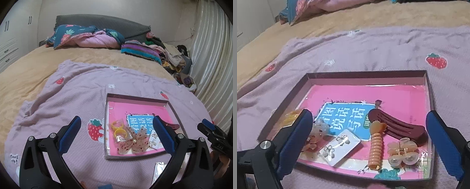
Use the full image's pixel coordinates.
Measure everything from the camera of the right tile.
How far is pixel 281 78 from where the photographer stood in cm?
46.5

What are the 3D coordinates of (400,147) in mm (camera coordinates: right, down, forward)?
(63, 76, 208)

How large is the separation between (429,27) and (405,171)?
0.550m

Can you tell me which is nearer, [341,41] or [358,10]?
[341,41]

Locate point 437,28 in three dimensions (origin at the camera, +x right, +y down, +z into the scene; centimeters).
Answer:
(31.4, -23.9, 50.0)

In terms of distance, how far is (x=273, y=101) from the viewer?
15.76 inches

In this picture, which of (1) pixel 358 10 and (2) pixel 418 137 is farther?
(1) pixel 358 10

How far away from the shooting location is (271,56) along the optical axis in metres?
0.724

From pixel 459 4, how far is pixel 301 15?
1225 millimetres

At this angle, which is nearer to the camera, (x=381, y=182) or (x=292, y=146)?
(x=292, y=146)

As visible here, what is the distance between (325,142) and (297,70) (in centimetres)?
29.0

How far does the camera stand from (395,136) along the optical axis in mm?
250

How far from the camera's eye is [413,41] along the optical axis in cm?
46.7

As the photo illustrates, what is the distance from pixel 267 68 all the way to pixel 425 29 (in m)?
0.617

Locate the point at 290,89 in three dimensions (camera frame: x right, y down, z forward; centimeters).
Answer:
(-17.8, -1.1, 42.4)

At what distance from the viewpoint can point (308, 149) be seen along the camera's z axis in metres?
0.269

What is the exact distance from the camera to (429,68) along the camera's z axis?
13.72 inches

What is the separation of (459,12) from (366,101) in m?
0.731

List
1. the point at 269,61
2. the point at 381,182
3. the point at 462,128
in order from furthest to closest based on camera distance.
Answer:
the point at 269,61, the point at 462,128, the point at 381,182

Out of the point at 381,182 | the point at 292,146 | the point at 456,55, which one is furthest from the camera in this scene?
the point at 456,55

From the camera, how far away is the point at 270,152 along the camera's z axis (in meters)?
0.073

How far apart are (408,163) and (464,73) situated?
0.247m

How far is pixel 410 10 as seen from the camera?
75.9 cm
